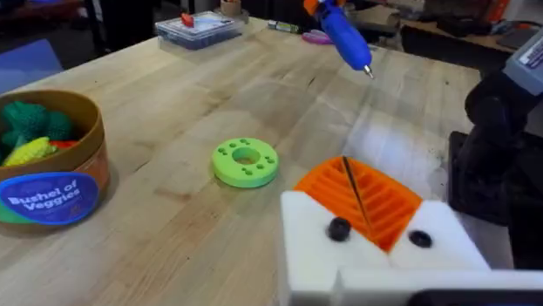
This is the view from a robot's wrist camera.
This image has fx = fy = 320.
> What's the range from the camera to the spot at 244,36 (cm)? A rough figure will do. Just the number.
87
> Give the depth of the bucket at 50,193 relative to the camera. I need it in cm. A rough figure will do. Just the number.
29
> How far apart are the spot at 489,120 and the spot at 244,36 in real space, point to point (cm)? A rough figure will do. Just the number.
65
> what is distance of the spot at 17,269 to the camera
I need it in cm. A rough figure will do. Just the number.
29
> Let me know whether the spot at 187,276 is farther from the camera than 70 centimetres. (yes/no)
no
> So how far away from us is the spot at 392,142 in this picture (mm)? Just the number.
523
